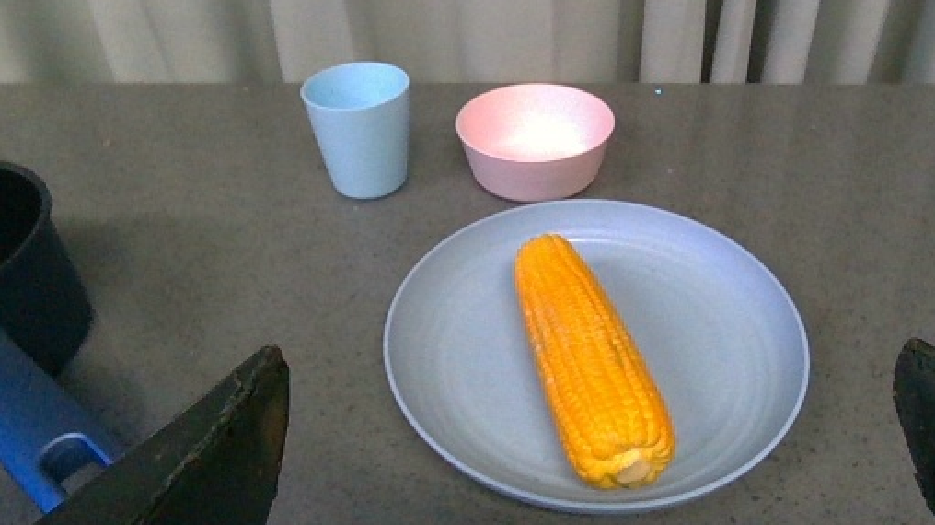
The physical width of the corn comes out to 4.9 centimetres.
